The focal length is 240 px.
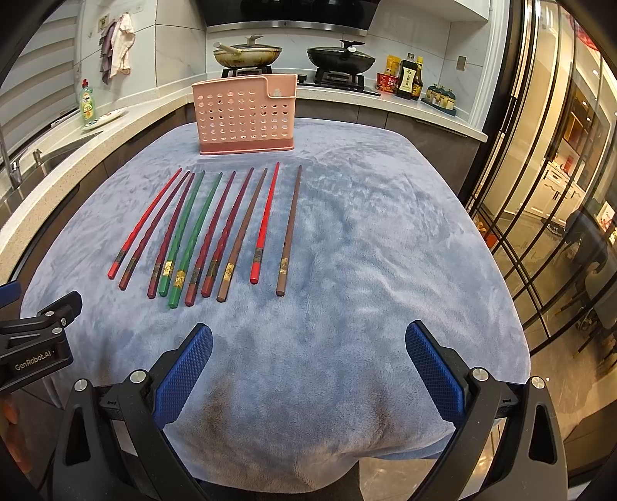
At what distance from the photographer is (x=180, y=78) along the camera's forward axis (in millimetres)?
765

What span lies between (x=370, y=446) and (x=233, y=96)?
1.568ft

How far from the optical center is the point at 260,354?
0.544 feet

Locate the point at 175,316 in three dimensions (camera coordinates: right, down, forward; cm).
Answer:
(-11.6, 4.9, 17.8)

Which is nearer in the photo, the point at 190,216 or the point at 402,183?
the point at 190,216

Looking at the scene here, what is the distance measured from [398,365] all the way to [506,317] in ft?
0.512

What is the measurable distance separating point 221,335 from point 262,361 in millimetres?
39

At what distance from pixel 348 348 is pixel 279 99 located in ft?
1.266

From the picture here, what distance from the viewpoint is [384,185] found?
0.345 metres

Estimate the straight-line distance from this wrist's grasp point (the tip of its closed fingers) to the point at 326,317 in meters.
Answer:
0.064

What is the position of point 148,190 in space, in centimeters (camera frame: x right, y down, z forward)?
(-25.8, -11.0, 30.8)

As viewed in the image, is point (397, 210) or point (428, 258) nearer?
point (428, 258)

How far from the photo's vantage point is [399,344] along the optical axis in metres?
0.177

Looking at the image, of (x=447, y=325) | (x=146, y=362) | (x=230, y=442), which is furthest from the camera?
(x=447, y=325)

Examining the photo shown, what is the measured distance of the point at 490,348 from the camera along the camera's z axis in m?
0.173

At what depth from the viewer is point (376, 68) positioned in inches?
40.92

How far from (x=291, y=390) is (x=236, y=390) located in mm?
39

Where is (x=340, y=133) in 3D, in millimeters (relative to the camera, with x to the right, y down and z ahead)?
(72, -293, 503)

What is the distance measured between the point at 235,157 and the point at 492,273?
44.3cm

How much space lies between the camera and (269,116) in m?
0.359

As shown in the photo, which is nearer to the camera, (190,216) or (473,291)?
(473,291)

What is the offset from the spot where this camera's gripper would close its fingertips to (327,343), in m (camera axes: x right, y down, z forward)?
(0.013, 0.028, 0.047)

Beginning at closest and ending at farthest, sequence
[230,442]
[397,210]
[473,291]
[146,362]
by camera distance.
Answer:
1. [230,442]
2. [146,362]
3. [473,291]
4. [397,210]

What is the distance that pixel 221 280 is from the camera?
209 mm

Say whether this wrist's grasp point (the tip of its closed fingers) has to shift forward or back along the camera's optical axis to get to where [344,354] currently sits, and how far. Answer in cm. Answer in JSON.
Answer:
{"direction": "forward", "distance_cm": 4.1}

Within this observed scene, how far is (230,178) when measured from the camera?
331 millimetres

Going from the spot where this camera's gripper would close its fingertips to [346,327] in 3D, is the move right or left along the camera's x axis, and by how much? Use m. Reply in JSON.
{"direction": "right", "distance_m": 0.029}
